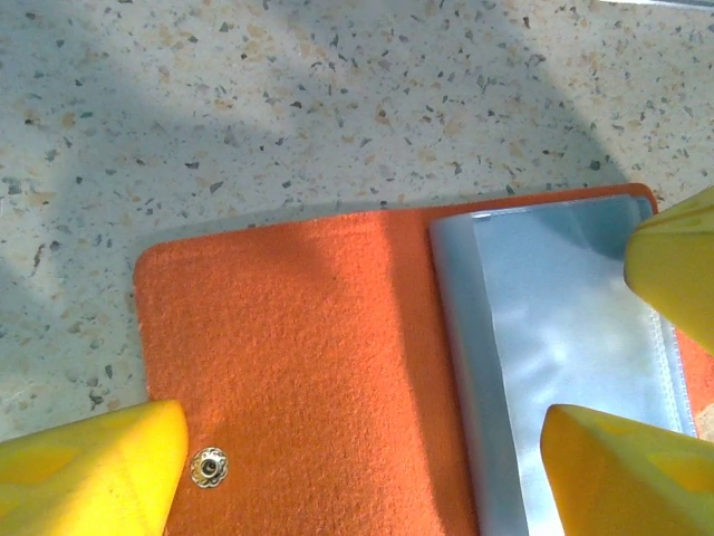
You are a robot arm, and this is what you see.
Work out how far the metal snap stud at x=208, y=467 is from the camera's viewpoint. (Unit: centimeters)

9.7 cm.

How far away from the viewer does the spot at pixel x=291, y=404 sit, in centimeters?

10.2 cm.

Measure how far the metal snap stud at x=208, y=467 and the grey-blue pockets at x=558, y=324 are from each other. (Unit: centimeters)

9.6 cm.

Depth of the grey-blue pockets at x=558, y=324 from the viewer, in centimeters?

11.9 cm.

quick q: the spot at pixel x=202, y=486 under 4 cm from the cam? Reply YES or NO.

NO.

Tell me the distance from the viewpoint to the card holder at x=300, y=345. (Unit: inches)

4.1 in.

